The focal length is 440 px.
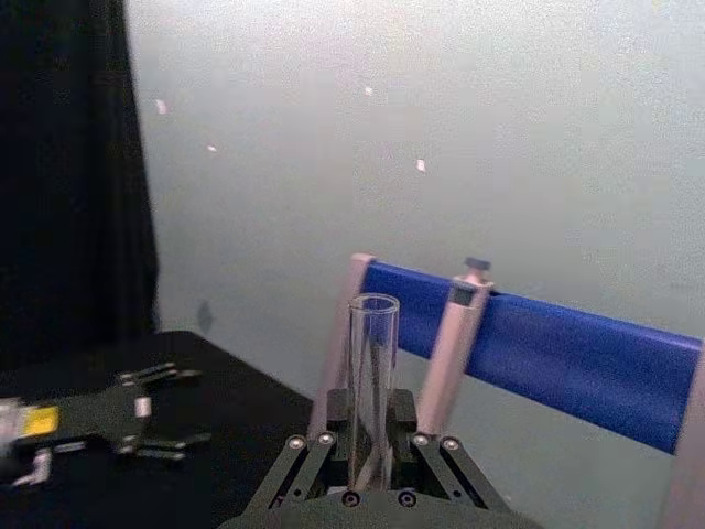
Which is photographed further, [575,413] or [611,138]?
[611,138]

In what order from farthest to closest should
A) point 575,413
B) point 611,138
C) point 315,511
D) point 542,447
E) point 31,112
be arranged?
point 31,112 > point 542,447 > point 611,138 > point 575,413 > point 315,511

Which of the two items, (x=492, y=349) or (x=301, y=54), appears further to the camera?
(x=301, y=54)

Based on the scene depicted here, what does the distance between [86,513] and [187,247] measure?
523 mm

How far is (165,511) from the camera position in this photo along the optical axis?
17.35 inches

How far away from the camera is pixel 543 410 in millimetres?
428

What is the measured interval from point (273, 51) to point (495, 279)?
1.460ft

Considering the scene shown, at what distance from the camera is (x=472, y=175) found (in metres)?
0.44

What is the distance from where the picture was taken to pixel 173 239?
90.1 cm

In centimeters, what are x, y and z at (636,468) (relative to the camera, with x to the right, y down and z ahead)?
(25.3, 18.0, 37.9)

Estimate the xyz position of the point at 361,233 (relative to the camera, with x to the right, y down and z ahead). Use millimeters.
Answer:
(15, -41, 556)

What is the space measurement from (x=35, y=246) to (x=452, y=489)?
957 mm

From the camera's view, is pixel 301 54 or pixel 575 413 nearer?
pixel 575 413

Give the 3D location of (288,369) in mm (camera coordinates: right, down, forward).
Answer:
(-101, 171, 709)

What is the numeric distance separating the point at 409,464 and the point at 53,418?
0.35 m

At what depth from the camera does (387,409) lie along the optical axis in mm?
140

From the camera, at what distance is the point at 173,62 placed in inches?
31.47

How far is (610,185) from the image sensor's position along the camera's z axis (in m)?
0.36

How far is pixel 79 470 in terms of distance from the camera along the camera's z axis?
49.3 centimetres

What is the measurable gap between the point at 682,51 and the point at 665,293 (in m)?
0.18

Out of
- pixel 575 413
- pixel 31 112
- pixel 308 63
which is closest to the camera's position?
pixel 575 413

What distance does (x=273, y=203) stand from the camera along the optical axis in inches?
26.23

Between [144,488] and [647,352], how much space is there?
0.49 meters
